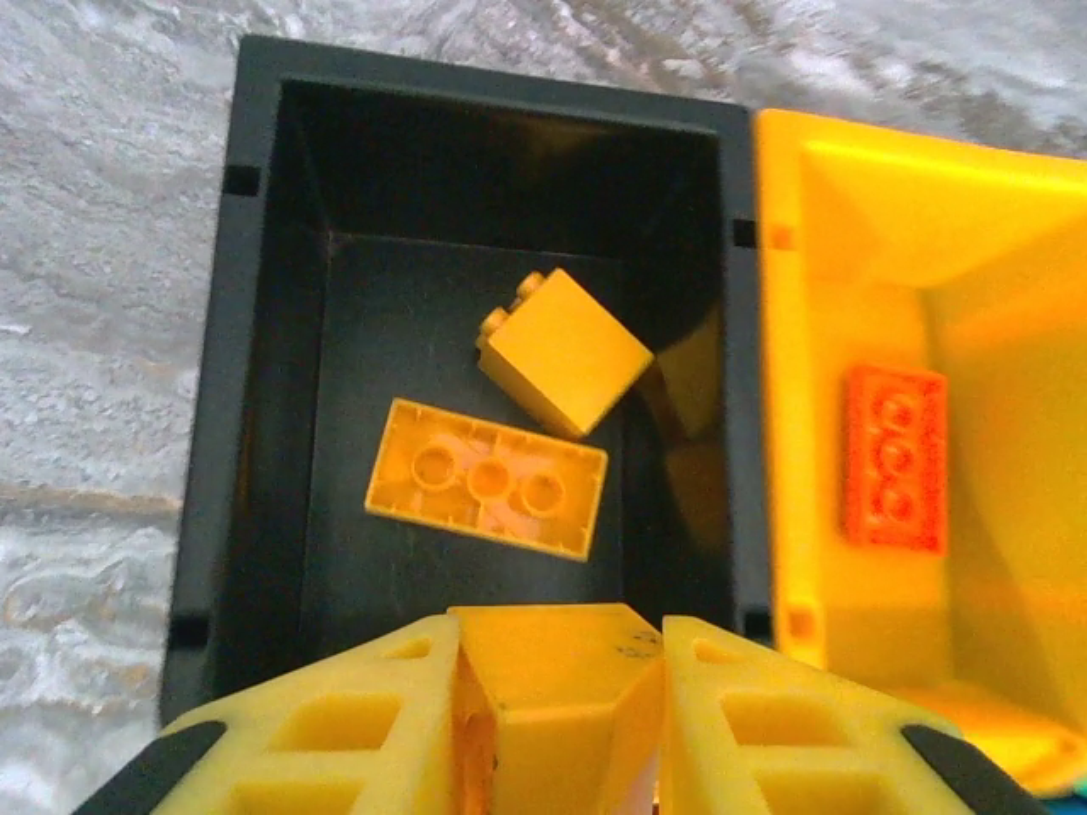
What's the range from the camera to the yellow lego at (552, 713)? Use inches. The yellow lego at (552, 713) sits about 2.7 inches away.
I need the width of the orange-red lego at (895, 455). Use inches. Something like 1.4 inches.
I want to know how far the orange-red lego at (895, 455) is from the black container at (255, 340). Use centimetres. The distance is about 20.6 centimetres.
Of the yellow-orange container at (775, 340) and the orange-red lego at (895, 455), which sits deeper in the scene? The more distant is the orange-red lego.
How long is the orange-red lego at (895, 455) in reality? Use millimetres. I'd say 61 millimetres.
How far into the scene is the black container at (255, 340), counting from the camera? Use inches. Approximately 5.3 inches.
